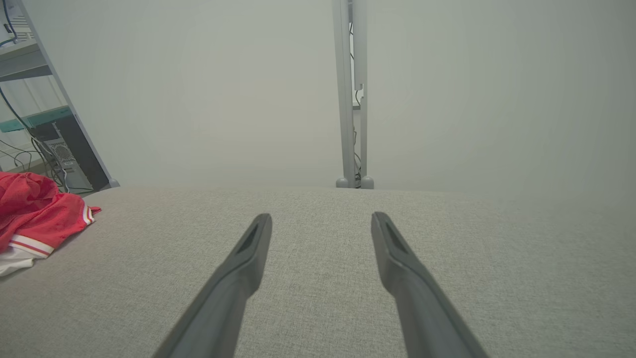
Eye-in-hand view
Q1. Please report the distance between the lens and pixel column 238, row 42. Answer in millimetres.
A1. 654 mm

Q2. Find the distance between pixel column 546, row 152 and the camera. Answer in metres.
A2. 0.610 m

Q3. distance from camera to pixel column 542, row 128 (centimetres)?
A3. 58.8 cm

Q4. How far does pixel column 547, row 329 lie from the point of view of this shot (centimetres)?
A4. 18.7 cm

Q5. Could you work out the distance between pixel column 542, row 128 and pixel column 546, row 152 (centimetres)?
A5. 6.8 cm

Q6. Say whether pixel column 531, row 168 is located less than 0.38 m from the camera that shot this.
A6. no

